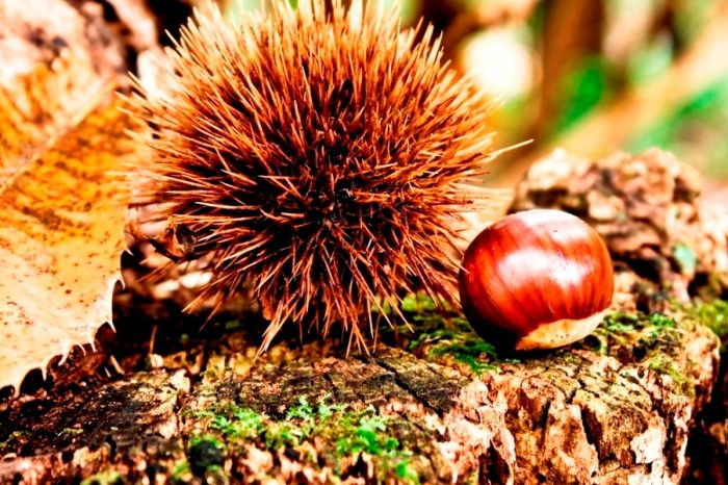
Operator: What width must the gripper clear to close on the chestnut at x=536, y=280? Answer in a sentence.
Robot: The chestnut at x=536, y=280 is roughly 2.9 cm across.
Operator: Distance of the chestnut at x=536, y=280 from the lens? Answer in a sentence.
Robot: The chestnut at x=536, y=280 is at a depth of 18.0 cm.
